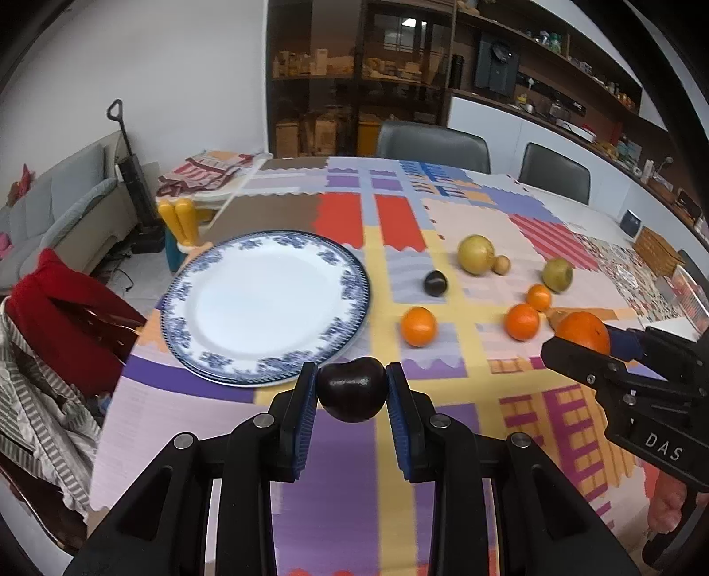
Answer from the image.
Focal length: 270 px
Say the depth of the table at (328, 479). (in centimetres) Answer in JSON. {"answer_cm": 15.6}
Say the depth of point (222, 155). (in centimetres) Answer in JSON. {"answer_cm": 126.6}
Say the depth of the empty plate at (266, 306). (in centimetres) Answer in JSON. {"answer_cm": 25.7}
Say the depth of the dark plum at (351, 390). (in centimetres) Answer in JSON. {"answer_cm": 10.0}
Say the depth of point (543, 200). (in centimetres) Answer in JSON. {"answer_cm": 59.0}
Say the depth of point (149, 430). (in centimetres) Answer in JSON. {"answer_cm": 15.7}
